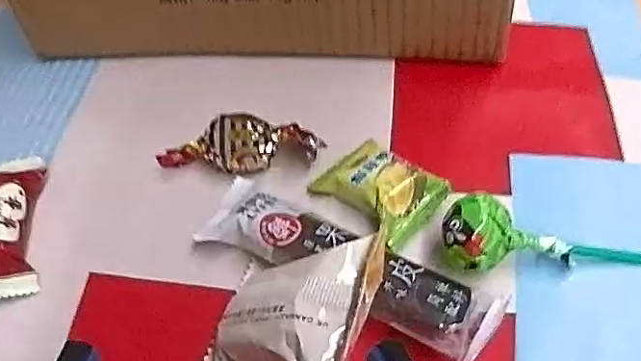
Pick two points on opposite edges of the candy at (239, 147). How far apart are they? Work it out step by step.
Actual size ≈ 2.2 cm
Edges: (237, 174), (243, 114)
Size in the image = √((243 − 237)² + (174 − 114)²) = 60 px
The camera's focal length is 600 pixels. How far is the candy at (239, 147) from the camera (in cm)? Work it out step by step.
Depth = focal length × actual size / size in the image = 600 × 2.2 / 60 = 22.0 cm
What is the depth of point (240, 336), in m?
0.156
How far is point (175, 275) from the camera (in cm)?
20.4
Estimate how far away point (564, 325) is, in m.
0.163
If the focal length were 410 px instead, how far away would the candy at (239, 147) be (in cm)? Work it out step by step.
Depth = focal length × actual size / size in the image = 410 × 2.2 / 60 = 15.0 cm
